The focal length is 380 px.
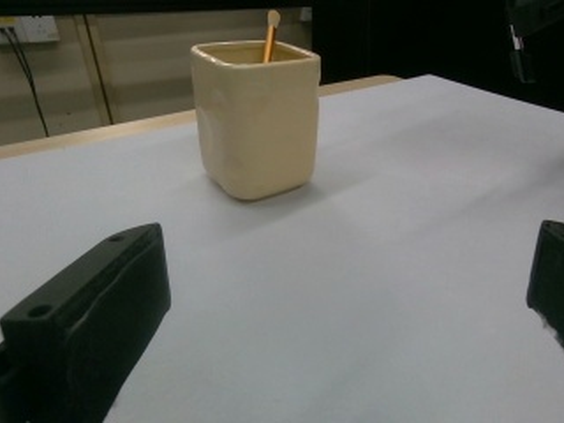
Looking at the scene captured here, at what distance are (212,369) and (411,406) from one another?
0.321 ft

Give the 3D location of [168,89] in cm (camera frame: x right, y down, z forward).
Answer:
(-44.6, -48.5, 154.9)

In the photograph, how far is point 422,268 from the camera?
25.4 centimetres

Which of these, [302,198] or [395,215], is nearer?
[395,215]

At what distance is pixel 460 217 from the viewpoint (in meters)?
0.304

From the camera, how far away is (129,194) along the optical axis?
332mm

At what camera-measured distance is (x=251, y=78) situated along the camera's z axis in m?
0.259

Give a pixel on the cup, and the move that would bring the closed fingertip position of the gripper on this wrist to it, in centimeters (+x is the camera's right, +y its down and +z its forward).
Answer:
(258, 120), offset (-3.5, -7.3, 16.4)

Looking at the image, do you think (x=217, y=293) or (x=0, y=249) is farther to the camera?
(x=0, y=249)

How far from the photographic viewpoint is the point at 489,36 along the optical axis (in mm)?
1029

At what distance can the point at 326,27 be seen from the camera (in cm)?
141.1

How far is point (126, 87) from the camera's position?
4.745 feet

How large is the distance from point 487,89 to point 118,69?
4.055 feet

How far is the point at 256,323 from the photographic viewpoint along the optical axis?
217 millimetres

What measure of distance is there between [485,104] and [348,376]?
50.9cm

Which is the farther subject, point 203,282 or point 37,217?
point 37,217

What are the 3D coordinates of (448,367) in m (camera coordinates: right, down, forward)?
(0.086, 0.081, 0.190)

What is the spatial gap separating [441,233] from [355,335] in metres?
0.124
